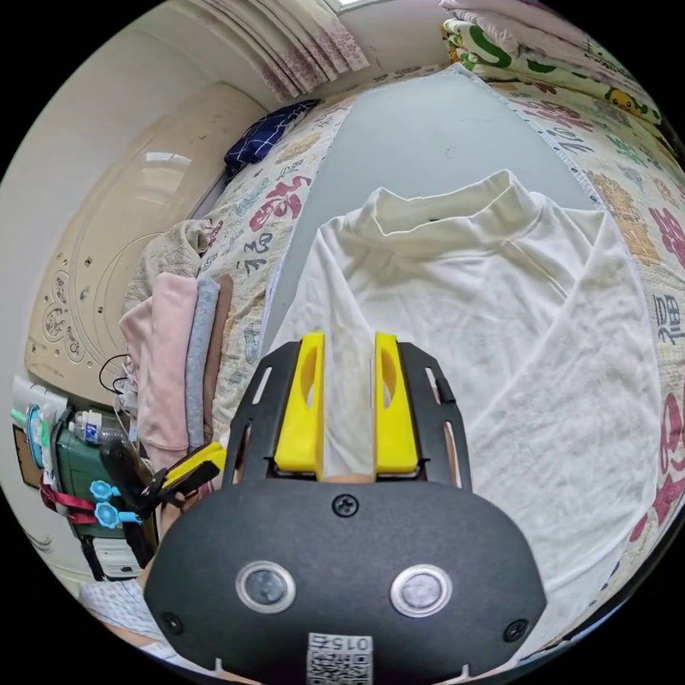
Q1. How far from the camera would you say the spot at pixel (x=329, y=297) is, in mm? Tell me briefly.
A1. 388 mm.

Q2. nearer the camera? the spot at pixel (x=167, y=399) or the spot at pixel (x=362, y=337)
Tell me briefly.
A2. The spot at pixel (x=362, y=337) is the nearer one.

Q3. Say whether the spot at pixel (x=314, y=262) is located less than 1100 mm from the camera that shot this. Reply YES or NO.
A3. YES.

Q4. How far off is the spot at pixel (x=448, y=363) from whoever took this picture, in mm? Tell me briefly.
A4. It's roughly 259 mm from the lens.

